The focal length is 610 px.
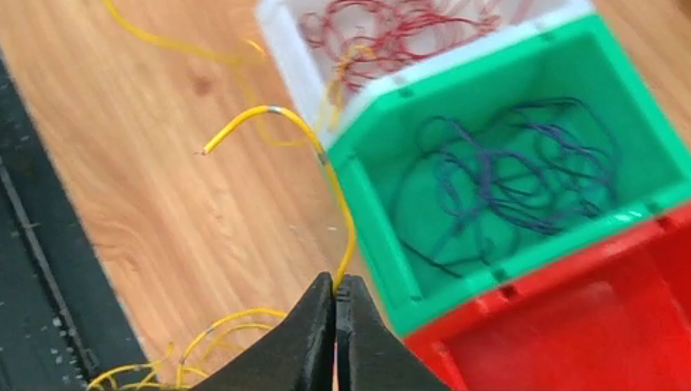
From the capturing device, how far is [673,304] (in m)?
0.361

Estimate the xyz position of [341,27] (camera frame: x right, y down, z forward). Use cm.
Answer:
(-0.2, -11.9, 43.4)

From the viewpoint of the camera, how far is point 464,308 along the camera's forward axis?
0.301m

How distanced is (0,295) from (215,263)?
13.9 cm

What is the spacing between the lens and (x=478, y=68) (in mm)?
340

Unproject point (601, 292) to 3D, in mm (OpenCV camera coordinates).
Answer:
(158, 60, 366)

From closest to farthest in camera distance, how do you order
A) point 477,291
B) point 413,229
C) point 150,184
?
point 477,291
point 413,229
point 150,184

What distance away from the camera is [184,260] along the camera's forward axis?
39.5 centimetres

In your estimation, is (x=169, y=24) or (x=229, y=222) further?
(x=169, y=24)

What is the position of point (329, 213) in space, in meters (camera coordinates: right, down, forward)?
(-0.010, 0.012, 0.399)

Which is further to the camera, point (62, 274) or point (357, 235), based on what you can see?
point (62, 274)

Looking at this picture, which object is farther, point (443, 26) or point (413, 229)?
point (443, 26)

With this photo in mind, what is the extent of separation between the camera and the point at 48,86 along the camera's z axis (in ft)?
1.465

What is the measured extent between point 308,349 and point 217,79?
0.371 m

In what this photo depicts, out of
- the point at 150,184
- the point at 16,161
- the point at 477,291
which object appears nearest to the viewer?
the point at 477,291

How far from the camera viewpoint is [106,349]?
14.99 inches

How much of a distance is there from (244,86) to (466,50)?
16.7cm

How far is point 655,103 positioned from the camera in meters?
0.326

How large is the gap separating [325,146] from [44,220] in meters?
0.204

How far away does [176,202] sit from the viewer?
1.343ft

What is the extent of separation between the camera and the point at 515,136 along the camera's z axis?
40.4 centimetres

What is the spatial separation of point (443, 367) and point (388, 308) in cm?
4.6
